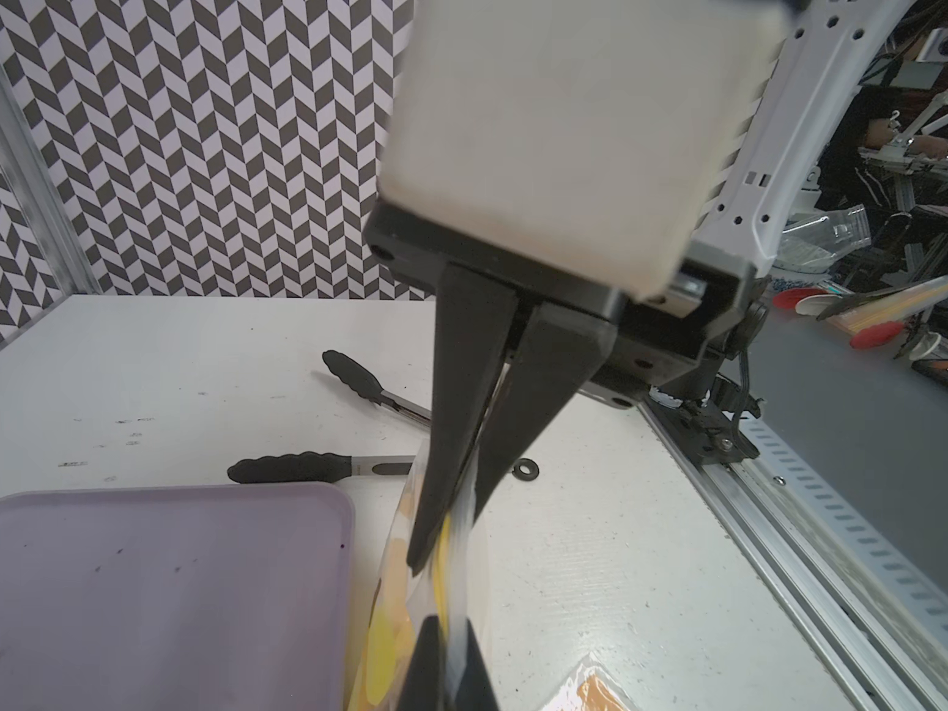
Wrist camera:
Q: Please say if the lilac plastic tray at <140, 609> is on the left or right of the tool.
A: left
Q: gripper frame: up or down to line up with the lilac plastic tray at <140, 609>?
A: down
